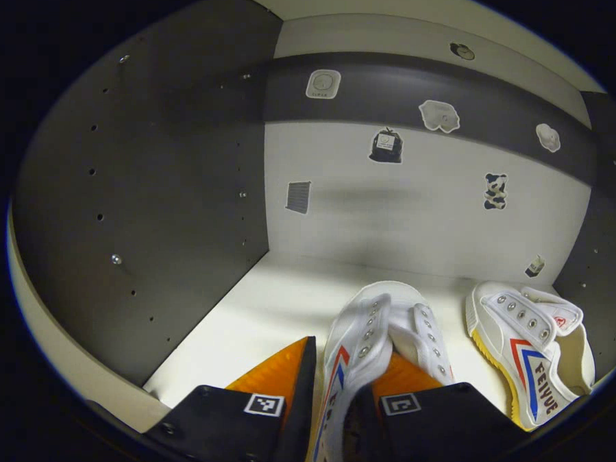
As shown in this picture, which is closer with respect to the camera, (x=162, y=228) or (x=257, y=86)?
(x=162, y=228)

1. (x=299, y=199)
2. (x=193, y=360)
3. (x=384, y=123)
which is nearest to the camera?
(x=193, y=360)

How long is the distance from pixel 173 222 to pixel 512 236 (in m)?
0.396

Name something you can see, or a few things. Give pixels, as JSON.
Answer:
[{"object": "white shoe", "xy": [375, 319]}]

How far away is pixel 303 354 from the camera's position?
0.119 metres

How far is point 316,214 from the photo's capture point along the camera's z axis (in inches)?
11.28

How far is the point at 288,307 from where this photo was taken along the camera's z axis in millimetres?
216

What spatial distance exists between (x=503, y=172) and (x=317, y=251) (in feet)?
0.924

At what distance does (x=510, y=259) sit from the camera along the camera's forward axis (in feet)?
0.716

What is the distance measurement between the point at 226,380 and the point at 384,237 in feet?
0.836

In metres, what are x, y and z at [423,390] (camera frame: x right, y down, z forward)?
(0.044, 0.074, 0.057)

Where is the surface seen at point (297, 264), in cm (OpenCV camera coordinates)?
(-1.6, 5.3, 29.8)

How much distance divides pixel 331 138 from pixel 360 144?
0.033 m

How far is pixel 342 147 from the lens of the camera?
0.230 meters

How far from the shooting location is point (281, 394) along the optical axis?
6.8 cm

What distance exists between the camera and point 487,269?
24.0cm

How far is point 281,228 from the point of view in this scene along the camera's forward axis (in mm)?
314
